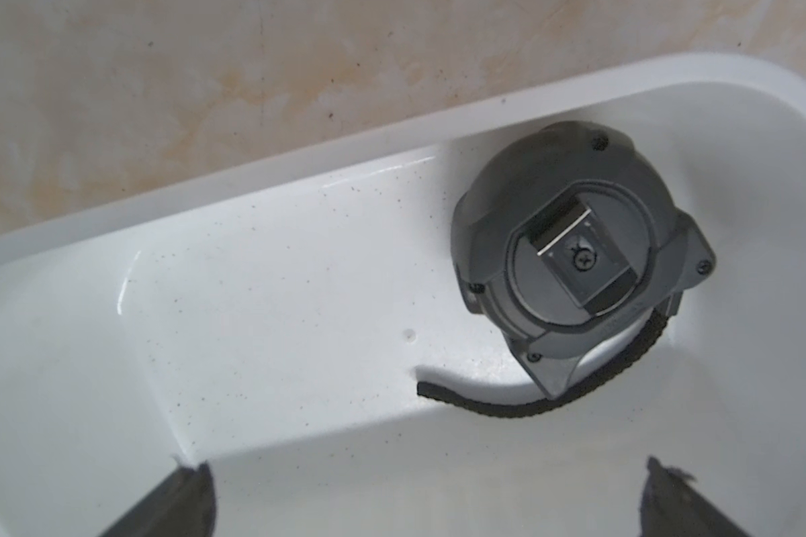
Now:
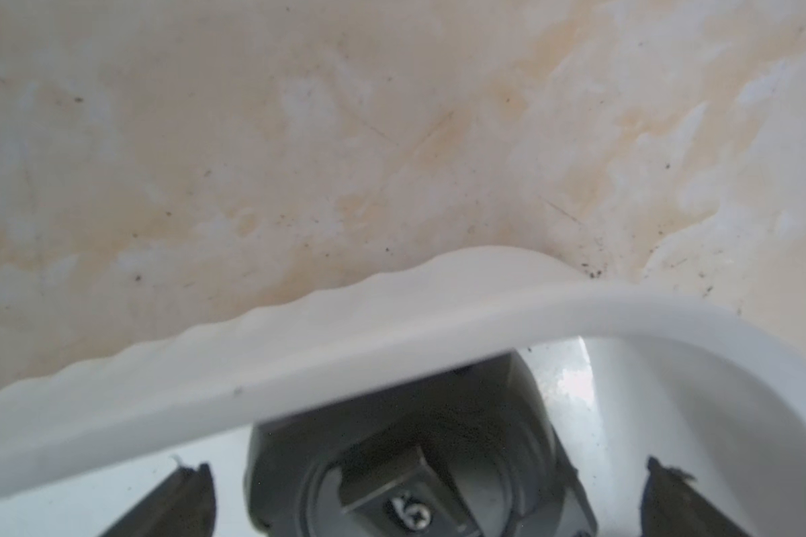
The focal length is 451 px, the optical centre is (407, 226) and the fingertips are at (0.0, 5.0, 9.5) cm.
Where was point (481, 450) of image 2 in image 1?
[624, 202]
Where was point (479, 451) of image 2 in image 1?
[623, 203]
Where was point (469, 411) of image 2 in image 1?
[611, 177]
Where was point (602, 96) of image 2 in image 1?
out of view
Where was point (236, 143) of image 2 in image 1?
[413, 10]
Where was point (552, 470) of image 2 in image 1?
[675, 217]
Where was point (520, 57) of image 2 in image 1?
out of view
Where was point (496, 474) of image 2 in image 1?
[637, 218]
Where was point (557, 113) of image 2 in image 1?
out of view
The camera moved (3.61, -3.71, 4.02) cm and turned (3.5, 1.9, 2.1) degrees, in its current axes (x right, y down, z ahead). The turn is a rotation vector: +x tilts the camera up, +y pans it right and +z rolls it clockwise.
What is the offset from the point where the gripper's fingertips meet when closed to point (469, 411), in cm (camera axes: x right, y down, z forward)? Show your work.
Match in image 1: (611, 177)
Lens distortion: small, but non-square pixels can throw off triangulation
Depth by eye ≈ 8.4 cm
Right of the camera ≈ 1.1 cm
Down from the camera ≈ 3.2 cm
Offset = (right, down, depth) − fingertips = (1.1, 3.2, 8.4) − (0.0, 5.0, 9.5) = (1.1, -1.8, -1.1) cm
Is that point where the fingertips would close? no
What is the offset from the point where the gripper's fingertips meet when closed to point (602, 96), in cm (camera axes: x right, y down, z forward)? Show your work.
Match in image 1: out of view, so can't triangulate
Depth by eye ≈ 11.2 cm
Right of the camera ≈ 4.8 cm
Down from the camera ≈ -3.0 cm
Offset = (right, down, depth) − fingertips = (4.8, -3.0, 11.2) − (0.0, 5.0, 9.5) = (4.8, -8.0, 1.7) cm
Is that point where the fingertips would close? no
